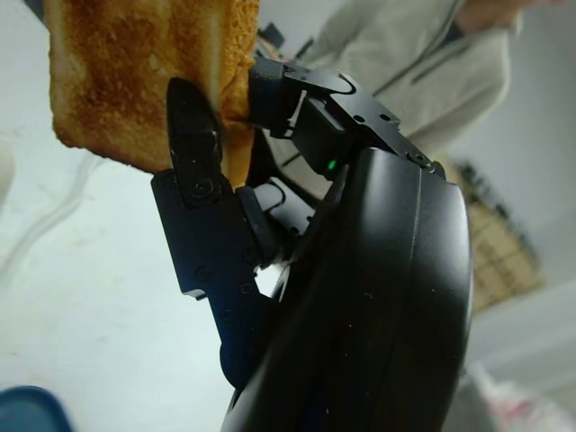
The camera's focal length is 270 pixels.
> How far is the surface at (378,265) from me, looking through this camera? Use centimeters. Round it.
Estimated at 6 centimeters.
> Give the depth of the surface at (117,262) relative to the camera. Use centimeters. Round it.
33 centimeters.
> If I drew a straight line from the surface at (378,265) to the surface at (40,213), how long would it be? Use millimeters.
approx 363 millimeters
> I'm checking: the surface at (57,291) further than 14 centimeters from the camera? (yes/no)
yes
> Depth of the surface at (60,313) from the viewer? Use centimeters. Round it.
I'd estimate 25 centimeters.
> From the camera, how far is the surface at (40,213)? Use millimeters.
It's roughly 290 millimeters from the lens.
